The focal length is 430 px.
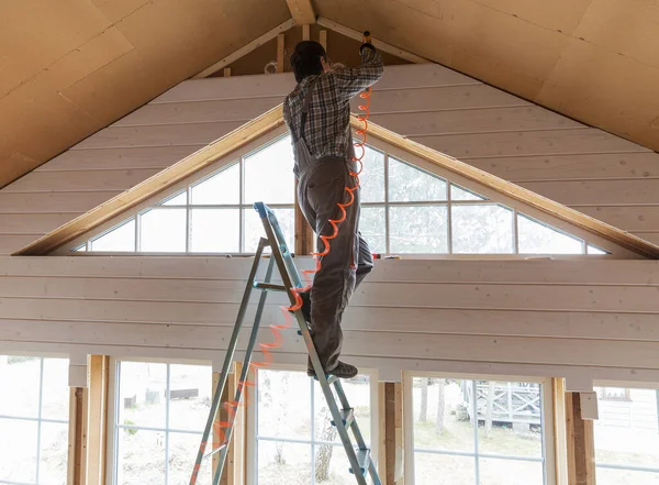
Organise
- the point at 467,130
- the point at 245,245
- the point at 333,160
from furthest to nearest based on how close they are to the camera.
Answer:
the point at 245,245 > the point at 467,130 > the point at 333,160

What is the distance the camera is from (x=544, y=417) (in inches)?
94.3

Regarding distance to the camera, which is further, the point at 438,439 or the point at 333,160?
the point at 438,439

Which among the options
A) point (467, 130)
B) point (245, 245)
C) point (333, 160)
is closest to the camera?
point (333, 160)

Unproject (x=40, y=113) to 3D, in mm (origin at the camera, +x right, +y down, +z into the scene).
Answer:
(-1464, -650, 2189)

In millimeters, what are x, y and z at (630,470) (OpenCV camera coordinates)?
(1609, 1214, 2311)

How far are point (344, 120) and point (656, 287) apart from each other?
5.84 ft

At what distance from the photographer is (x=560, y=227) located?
2338 mm

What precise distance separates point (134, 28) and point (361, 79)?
1158 millimetres

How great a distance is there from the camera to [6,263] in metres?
2.71

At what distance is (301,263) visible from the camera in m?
2.48

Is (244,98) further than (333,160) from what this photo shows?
Yes

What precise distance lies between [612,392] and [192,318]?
7.88 feet

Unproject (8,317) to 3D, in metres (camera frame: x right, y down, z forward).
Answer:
(-2.05, 0.48, 2.76)

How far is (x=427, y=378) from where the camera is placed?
8.36 ft

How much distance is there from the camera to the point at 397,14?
2.07 metres

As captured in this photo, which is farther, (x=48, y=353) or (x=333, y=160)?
(x=48, y=353)

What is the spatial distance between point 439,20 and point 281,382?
217 centimetres

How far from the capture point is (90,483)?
2.74 meters

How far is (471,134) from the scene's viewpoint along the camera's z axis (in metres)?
2.20

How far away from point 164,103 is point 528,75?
1935 millimetres

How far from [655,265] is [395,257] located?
127 cm

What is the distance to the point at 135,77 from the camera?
227cm
